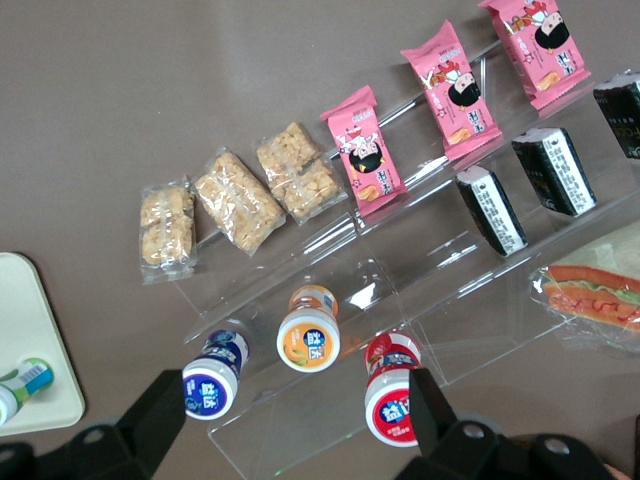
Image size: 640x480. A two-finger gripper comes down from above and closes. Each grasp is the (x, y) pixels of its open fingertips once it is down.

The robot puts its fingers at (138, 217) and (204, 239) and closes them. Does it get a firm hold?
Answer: Yes

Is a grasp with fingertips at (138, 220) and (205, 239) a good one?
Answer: Yes

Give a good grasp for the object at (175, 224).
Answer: [[136, 234], [203, 229]]

